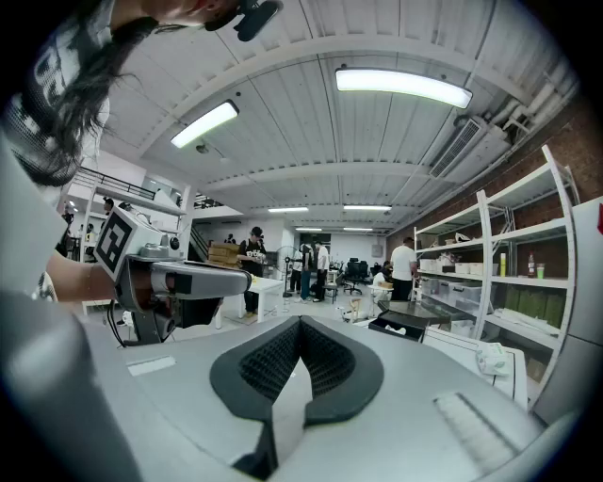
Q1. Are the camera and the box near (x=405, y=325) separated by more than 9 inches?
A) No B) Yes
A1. B

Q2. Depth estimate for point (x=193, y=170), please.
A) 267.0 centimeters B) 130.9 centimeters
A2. A

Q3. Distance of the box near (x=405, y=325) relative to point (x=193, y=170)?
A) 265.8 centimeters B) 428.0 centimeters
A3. B

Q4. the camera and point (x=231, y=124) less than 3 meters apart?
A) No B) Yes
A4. B

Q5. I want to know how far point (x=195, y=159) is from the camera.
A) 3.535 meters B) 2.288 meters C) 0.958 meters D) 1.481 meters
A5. B

